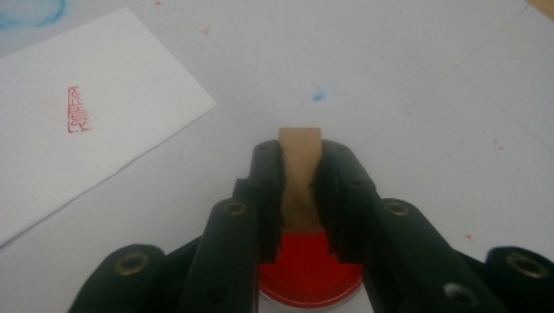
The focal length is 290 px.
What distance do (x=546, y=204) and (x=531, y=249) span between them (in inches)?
1.57

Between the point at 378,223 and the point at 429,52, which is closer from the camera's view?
the point at 378,223

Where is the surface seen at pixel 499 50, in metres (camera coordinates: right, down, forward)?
(0.202, -0.096, 0.254)

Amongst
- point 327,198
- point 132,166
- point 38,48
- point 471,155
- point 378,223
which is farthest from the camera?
point 471,155

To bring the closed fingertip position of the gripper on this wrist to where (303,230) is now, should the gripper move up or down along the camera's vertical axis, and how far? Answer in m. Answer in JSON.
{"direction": "down", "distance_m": 0.018}

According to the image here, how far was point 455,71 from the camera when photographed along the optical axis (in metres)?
0.234

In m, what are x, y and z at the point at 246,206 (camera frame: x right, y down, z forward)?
(-0.008, 0.013, 0.074)

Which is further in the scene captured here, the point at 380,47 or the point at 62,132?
the point at 380,47

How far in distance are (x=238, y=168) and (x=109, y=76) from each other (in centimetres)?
10.3

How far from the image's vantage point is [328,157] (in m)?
0.095

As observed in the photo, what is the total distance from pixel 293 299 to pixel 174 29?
0.191 metres

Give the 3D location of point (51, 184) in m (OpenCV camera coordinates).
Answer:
(-0.118, 0.015, 0.148)

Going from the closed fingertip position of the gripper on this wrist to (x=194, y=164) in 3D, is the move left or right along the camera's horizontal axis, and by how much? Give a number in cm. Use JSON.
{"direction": "left", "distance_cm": 5.7}

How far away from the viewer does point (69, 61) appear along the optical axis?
0.179 meters

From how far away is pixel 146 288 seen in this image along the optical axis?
53 mm

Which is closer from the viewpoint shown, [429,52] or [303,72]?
[303,72]

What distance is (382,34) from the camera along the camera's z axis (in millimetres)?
237

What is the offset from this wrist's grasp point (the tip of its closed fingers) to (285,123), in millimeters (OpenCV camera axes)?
(-3, -28, 74)

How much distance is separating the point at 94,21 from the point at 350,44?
0.615 ft

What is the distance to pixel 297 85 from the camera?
0.200m

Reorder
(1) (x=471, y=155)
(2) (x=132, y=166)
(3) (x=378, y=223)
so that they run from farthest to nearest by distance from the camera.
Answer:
(1) (x=471, y=155) → (2) (x=132, y=166) → (3) (x=378, y=223)

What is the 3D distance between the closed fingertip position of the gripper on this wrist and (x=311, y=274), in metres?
0.058

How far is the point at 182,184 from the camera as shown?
159 mm

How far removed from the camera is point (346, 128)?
0.192m

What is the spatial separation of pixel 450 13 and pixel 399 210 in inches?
10.86

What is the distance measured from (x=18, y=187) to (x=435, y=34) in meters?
0.316

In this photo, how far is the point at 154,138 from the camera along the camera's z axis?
167 mm
